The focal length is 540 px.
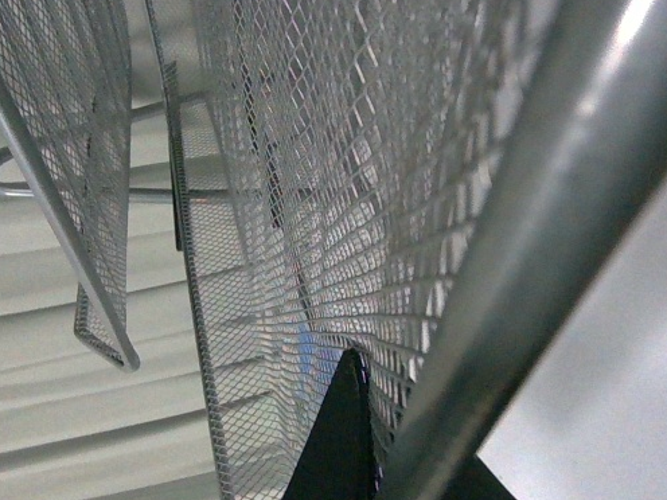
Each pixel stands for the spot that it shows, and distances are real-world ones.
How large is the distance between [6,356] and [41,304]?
4.26 inches

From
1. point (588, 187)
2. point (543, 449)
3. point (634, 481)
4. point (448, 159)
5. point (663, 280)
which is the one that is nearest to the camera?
point (588, 187)

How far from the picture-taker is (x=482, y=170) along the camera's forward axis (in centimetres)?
7.4

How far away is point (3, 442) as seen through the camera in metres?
0.783

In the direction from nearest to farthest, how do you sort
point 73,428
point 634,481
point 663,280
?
point 663,280
point 634,481
point 73,428

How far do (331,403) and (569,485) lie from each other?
0.474 ft

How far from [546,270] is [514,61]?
0.116 ft

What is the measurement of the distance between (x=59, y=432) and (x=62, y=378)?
5.83 inches

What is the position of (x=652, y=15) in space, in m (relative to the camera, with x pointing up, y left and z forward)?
(0.024, -0.032, 0.056)

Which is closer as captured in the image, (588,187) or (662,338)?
(588,187)

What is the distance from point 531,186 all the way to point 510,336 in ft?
0.066

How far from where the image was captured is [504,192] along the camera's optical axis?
0.068m

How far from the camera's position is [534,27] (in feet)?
0.267

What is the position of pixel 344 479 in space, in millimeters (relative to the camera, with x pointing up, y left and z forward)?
(-29, -1, 67)

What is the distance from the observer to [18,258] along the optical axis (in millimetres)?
561

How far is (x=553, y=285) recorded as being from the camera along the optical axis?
0.227ft

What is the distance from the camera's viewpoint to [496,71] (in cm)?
8.6

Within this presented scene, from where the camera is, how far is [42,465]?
2.809 ft

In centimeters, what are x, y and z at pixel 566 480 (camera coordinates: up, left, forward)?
(-7.9, -7.9, 18.7)

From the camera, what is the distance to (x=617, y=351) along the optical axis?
153 mm

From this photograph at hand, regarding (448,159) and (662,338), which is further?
(662,338)

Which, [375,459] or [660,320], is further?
[660,320]
